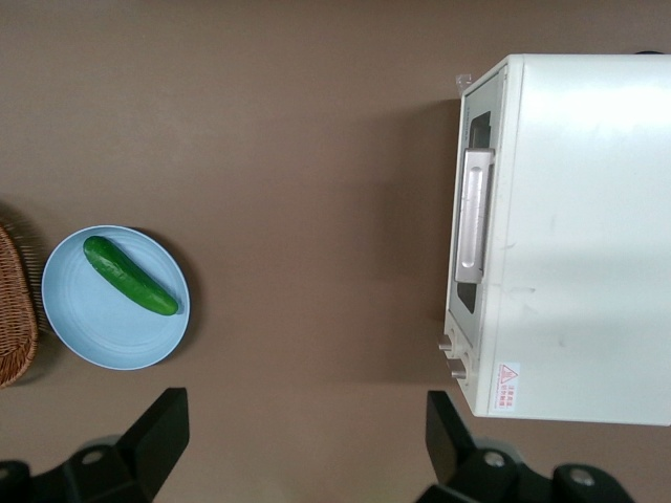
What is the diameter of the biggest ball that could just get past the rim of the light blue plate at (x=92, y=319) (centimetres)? 21.1
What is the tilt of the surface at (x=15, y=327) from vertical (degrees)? 86
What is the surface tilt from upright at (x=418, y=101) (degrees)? 90
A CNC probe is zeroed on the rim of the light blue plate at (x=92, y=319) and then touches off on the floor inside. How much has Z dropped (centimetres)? 1.4
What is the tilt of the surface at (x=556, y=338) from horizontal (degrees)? 1
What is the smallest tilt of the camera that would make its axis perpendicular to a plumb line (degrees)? 79
